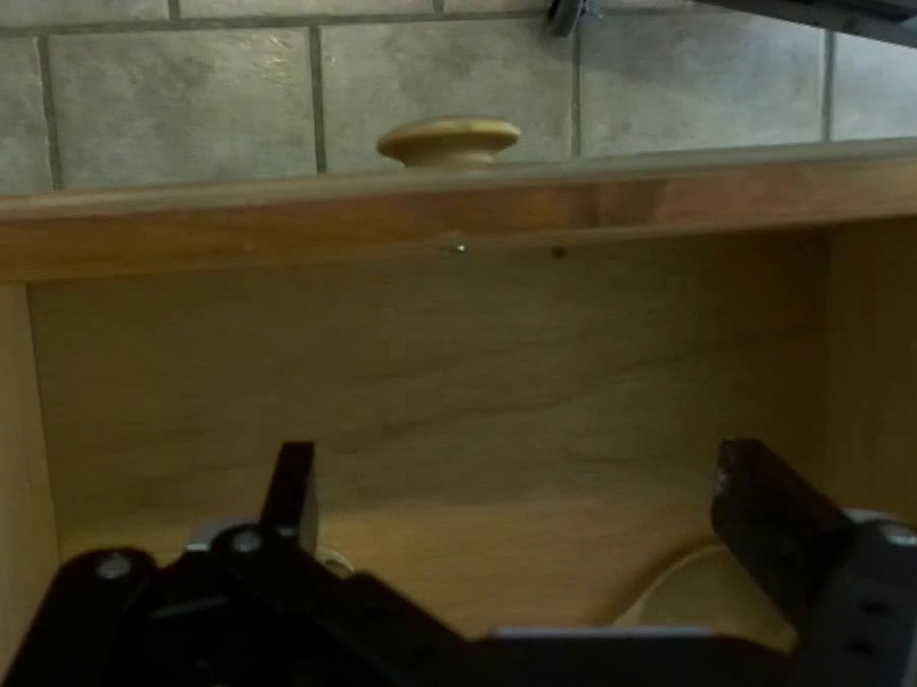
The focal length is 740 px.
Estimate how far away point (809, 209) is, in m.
0.169
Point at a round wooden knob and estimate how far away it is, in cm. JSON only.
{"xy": [452, 140], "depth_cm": 22.1}
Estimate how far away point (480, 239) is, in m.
0.169
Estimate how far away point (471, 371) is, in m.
0.300
